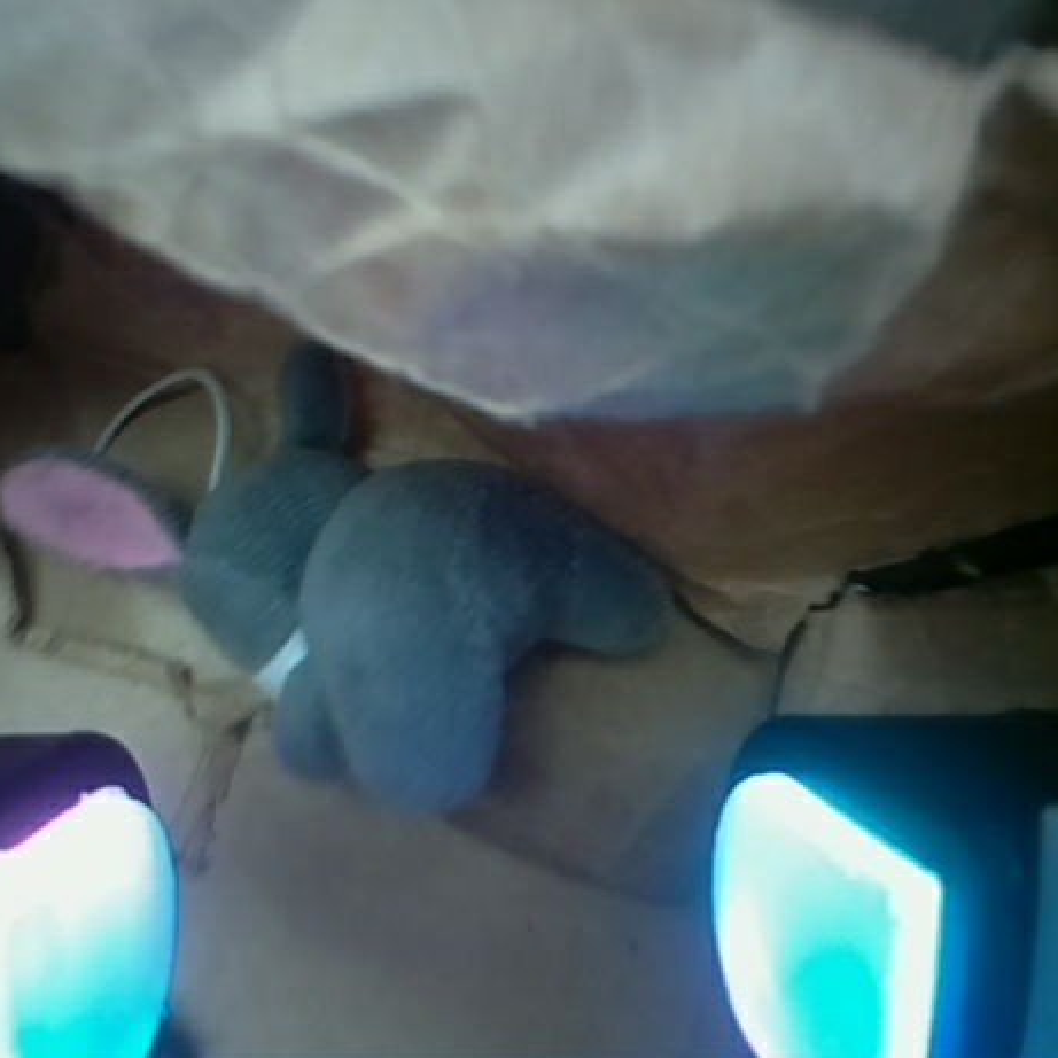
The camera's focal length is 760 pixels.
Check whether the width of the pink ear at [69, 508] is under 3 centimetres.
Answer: Yes
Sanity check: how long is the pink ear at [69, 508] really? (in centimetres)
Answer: About 2.7 centimetres
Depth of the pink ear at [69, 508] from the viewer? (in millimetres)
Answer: About 107 millimetres
